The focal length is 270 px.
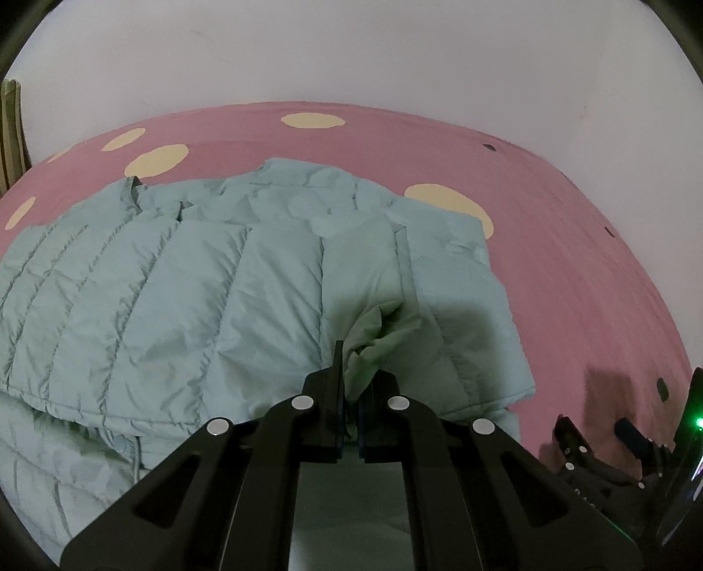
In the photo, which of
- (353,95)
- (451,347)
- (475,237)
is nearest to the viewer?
(451,347)

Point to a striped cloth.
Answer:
(10,131)

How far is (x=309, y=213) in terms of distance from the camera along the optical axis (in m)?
0.199

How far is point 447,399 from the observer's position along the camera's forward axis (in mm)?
119

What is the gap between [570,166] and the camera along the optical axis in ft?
1.980

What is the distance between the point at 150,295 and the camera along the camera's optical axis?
12.9 cm

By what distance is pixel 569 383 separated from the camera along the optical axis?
6.09 inches

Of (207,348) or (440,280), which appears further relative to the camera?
(440,280)

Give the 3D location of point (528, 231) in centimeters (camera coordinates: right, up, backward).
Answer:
(21.7, 7.0, -28.4)

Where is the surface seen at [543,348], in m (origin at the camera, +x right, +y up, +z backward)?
(0.149, -0.049, -0.173)

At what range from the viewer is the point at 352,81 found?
46.9cm

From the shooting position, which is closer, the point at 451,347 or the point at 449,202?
the point at 451,347

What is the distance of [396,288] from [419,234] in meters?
0.076

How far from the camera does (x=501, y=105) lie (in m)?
0.512

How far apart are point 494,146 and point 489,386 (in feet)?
1.939

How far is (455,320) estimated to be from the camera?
14.6cm

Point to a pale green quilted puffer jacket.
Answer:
[176, 282]

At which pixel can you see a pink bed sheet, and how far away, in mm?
(571, 264), 263 mm

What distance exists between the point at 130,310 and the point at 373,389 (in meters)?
0.142

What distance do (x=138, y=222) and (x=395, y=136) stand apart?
38.8 cm
